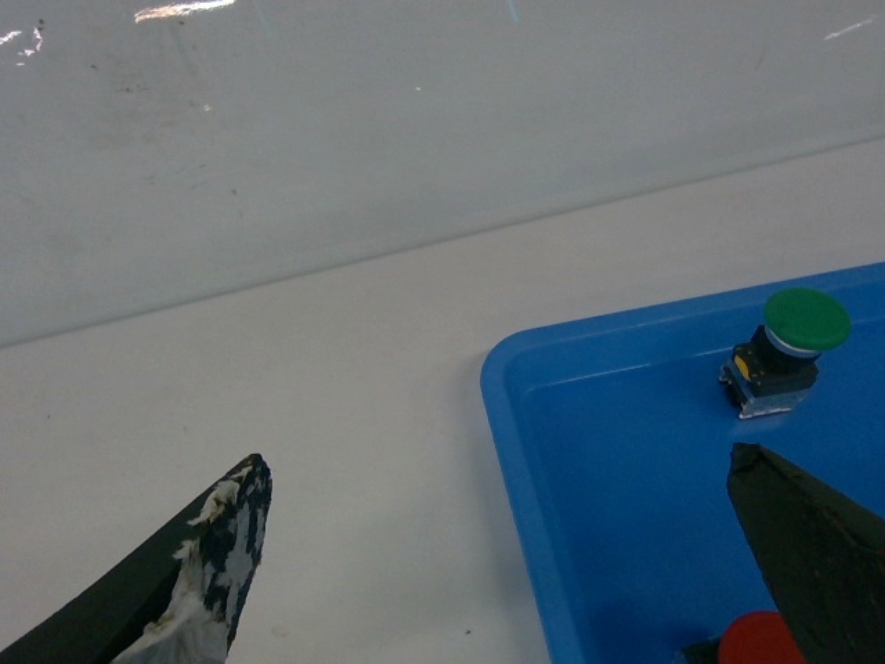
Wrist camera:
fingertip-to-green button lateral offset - Right by 15.8 cm
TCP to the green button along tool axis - 16.1 cm
